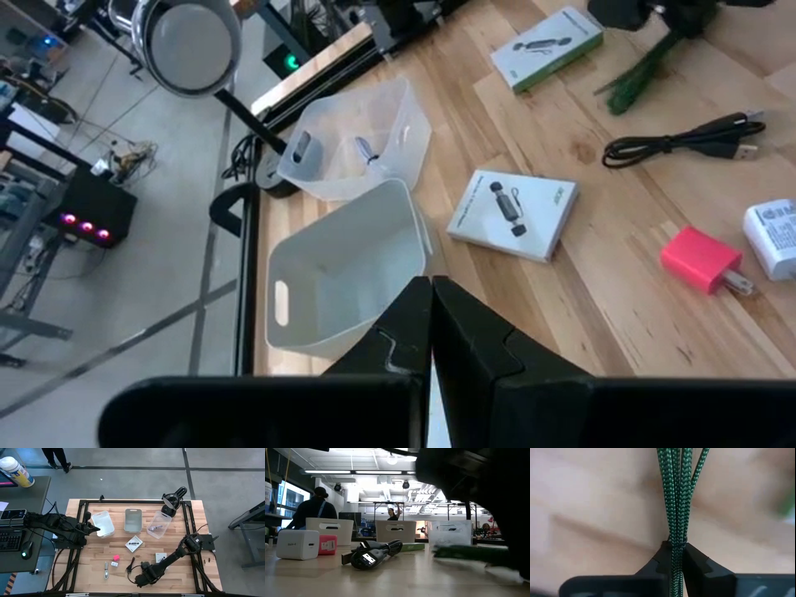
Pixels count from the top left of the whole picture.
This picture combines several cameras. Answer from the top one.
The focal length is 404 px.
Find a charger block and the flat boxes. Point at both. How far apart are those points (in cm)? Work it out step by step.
Charger block: at (703, 260), depth ≈ 28.9 cm
Flat boxes: at (513, 215), depth ≈ 40.9 cm
Offset across the image ≈ 11.1 cm
Depth offset = 40.9 − 28.9 = 12.0 cm
Total distance = √(offset across the image² + depth offset²) = √(11.1² + 12.0²) = 16.3 cm
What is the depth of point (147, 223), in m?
3.101
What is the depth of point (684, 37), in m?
0.422
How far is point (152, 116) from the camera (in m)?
4.321
